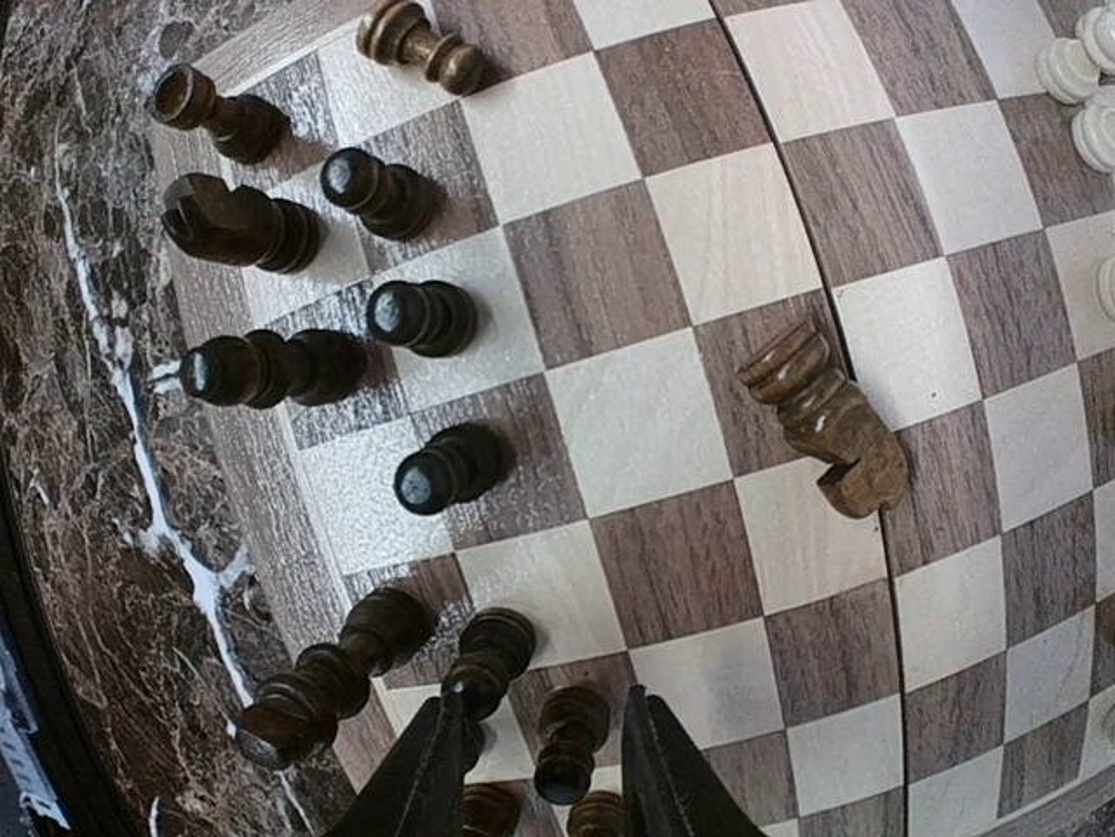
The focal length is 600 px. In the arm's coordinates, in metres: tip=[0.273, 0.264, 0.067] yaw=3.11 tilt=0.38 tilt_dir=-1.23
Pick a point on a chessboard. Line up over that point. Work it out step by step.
Chessboard: pixel (680, 178)
Spot straight below the gripper: (563, 648)
Error right in the picture ≈ 0.023 m
Error up in the picture ≈ 0.097 m
Picture right, in the arm's axes = (cos(yaw), sin(yaw)) = (cos(3.11), sin(3.11)) = (-1.000, 0.032)
Picture up, in the arm's axes = (-sin(yaw), cos(yaw)) = (-0.032, -1.000)
Move = error right × picture right + error up × picture up = 0.023 × (-1.000, 0.032) + 0.097 × (-0.032, -1.000) = (-0.026, -0.096) m
Goal = tip + move = (0.273, 0.264) + (-0.026, -0.096) = (0.247, 0.168) m
Distance to move = √((-0.026)² + (-0.096)²) = 0.099 m
Lined up before moving (within 0.02 m)? 0.099 ≥ 0.02, so no
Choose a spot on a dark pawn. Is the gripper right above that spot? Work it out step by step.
Dark pawn: pixel (392, 199)
Spot straight below the gripper: (563, 648)
Error right in the picture ≈ -0.032 m
Error up in the picture ≈ 0.093 m
Picture right, in the arm's axes = (cos(yaw), sin(yaw)) = (cos(3.11), sin(3.11)) = (-1.000, 0.032)
Picture up, in the arm's axes = (-sin(yaw), cos(yaw)) = (-0.032, -1.000)
Move = error right × picture right + error up × picture up = -0.032 × (-1.000, 0.032) + 0.093 × (-0.032, -1.000) = (0.029, -0.094) m
Goal = tip + move = (0.273, 0.264) + (0.029, -0.094) = (0.302, 0.170) m
Distance to move = √(0.029² + (-0.094)²) = 0.098 m
Lined up (within 0.02 m)? 0.098 ≥ 0.02, so no
